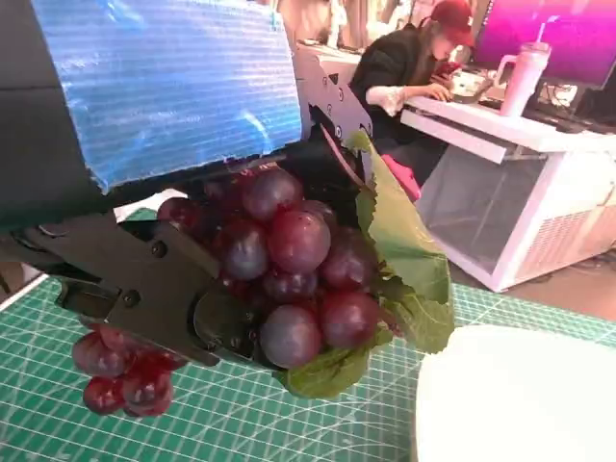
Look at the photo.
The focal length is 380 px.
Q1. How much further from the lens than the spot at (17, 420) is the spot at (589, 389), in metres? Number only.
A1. 0.08

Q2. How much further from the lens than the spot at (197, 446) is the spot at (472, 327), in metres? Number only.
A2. 0.05

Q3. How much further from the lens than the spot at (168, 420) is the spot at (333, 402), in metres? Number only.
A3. 0.04

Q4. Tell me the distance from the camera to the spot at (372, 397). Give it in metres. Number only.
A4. 0.28

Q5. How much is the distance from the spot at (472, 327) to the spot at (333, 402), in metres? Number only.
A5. 0.11

